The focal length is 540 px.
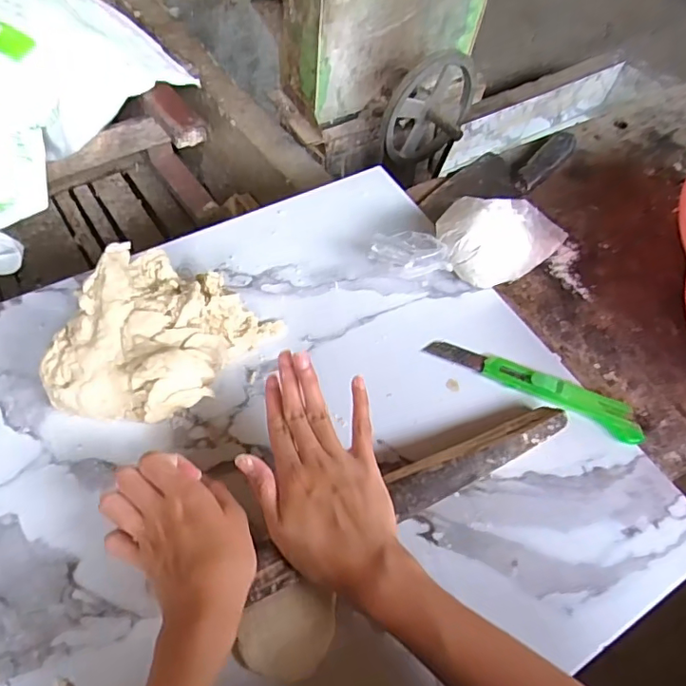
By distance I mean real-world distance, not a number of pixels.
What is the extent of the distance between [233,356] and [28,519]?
19.6 centimetres

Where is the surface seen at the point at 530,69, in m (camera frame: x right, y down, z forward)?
(0.834, -1.214, 2.399)

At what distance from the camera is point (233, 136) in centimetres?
102.2

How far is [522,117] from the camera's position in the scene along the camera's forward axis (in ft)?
6.376

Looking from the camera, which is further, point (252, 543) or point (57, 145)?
point (57, 145)

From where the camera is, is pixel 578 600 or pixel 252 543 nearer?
pixel 252 543

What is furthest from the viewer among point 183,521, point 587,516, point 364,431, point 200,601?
point 587,516

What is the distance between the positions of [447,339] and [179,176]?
0.755 meters

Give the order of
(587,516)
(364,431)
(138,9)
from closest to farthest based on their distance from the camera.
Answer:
(364,431)
(587,516)
(138,9)

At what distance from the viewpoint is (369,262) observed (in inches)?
21.61

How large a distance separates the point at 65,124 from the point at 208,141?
34.4 centimetres

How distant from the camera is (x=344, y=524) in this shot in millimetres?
348

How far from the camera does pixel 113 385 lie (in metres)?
0.419

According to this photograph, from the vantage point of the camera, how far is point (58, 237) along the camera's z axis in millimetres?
1036

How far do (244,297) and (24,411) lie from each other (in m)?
0.209

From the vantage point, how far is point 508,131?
1.935m

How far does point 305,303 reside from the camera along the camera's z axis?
520 millimetres

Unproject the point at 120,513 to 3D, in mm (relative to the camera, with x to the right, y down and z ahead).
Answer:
(-150, 115, 363)

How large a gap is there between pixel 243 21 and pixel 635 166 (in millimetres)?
1267

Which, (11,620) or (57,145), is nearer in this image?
(11,620)

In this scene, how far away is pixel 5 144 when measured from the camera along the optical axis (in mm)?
784

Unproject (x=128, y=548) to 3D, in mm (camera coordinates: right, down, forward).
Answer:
(-143, 137, 360)

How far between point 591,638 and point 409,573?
0.514 ft
